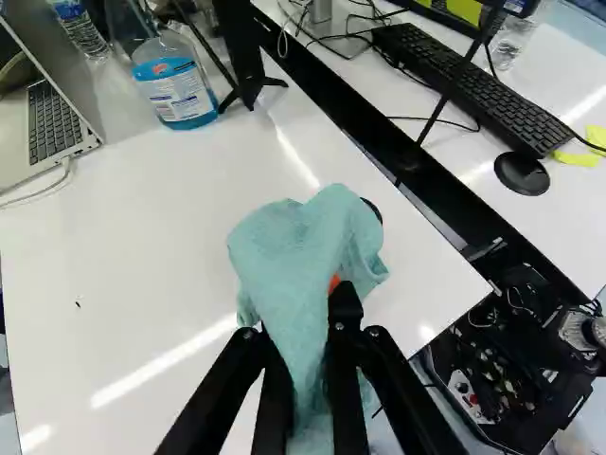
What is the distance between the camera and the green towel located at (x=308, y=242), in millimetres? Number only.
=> 152
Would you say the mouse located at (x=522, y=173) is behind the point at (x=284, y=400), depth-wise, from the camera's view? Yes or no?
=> yes
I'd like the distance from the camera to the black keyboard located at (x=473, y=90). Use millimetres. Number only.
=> 406
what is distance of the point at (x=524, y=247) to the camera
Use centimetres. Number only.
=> 32.8
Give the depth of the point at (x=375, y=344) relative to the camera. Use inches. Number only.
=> 4.6
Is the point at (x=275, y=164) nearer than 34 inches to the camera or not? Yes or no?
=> yes
